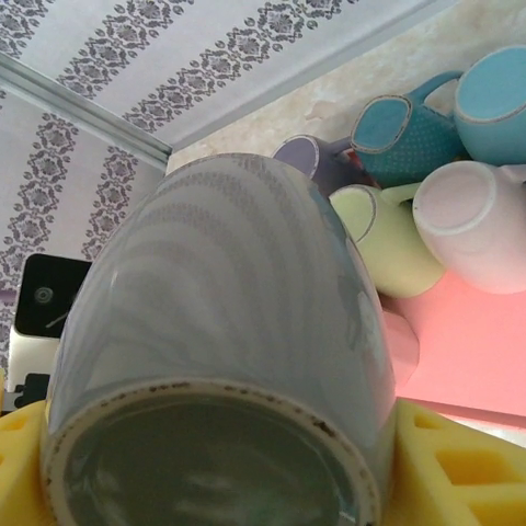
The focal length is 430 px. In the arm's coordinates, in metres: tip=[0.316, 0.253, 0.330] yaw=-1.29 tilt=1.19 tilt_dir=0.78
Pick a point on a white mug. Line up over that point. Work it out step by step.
White mug: at (229, 298)
Going straight down, the gripper lands at: (209, 430)
Offset right in the image ≈ 0.031 m
Offset up in the image ≈ 0.014 m
Image right, in the arm's axes = (cos(yaw), sin(yaw)) = (cos(-1.29), sin(-1.29)) = (0.277, -0.961)
Image up, in the arm's axes = (-sin(yaw), cos(yaw)) = (0.961, 0.277)
Move = offset right × image right + offset up × image up = 0.031 × (0.277, -0.961) + 0.014 × (0.961, 0.277) = (0.022, -0.026) m
Target = tip + move = (0.316, 0.253) + (0.022, -0.026) = (0.338, 0.227) m
Distance to move = √(0.022² + (-0.026)²) = 0.034 m
Lined up before the move (within 0.02 m)? 0.034 ≥ 0.02, so no
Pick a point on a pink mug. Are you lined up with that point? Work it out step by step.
Pink mug: at (475, 208)
Going straight down, the gripper lands at: (209, 430)
Offset right in the image ≈ 0.016 m
Offset up in the image ≈ 0.149 m
Image right, in the arm's axes = (cos(yaw), sin(yaw)) = (cos(-1.29), sin(-1.29)) = (0.277, -0.961)
Image up, in the arm's axes = (-sin(yaw), cos(yaw)) = (0.961, 0.277)
Move = offset right × image right + offset up × image up = 0.016 × (0.277, -0.961) + 0.149 × (0.961, 0.277) = (0.148, 0.026) m
Target = tip + move = (0.316, 0.253) + (0.148, 0.026) = (0.464, 0.279) m
Distance to move = √(0.148² + 0.026²) = 0.150 m
Lined up (within 0.02 m)? 0.150 ≥ 0.02, so no
